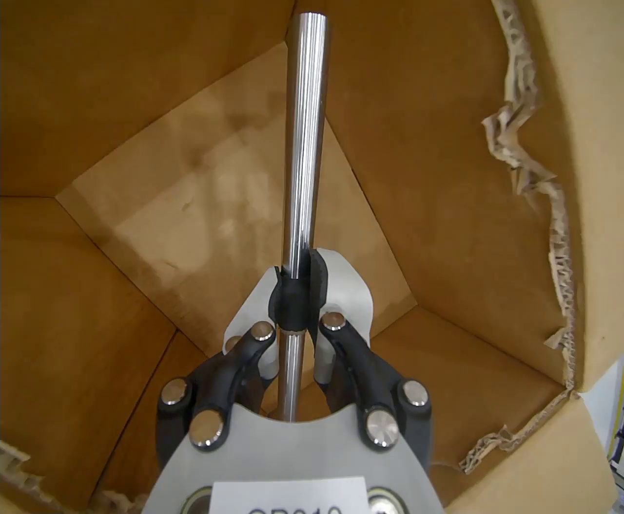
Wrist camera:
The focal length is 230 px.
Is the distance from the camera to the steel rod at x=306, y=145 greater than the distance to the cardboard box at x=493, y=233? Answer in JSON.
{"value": false}

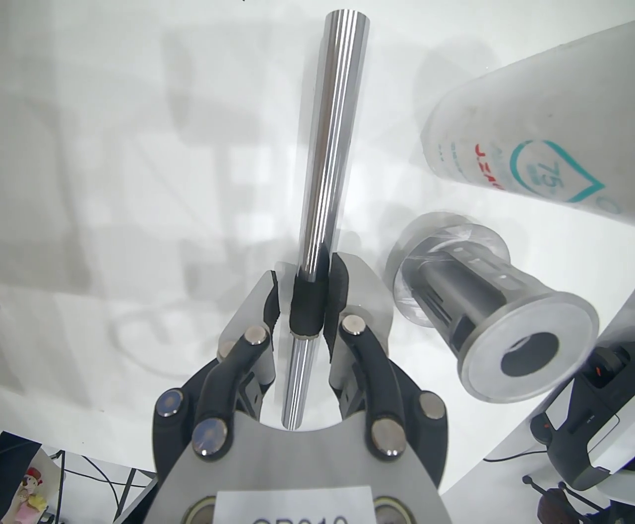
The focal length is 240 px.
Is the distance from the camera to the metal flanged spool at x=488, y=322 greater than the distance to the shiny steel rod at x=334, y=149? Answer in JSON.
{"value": false}

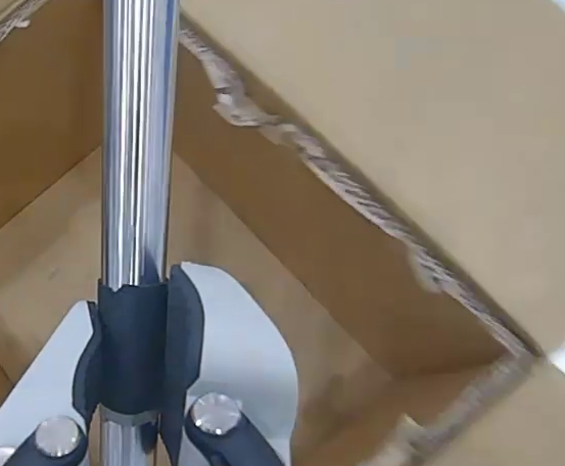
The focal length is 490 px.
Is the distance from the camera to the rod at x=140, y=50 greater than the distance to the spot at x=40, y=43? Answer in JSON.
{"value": false}

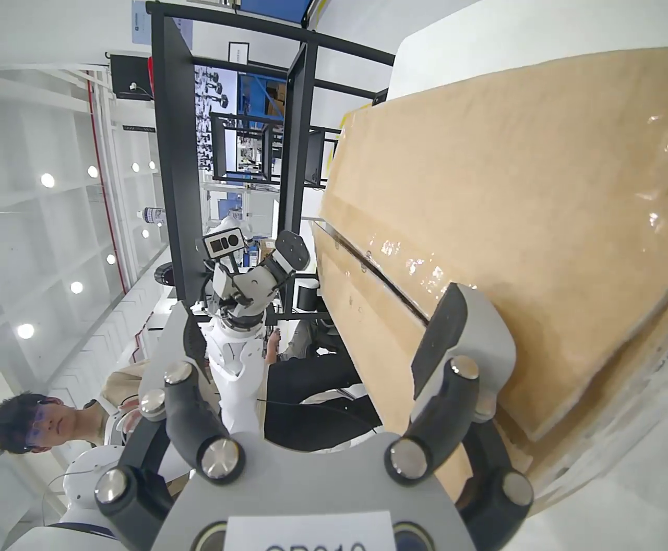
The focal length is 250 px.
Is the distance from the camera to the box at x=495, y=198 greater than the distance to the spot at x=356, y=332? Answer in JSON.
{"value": false}

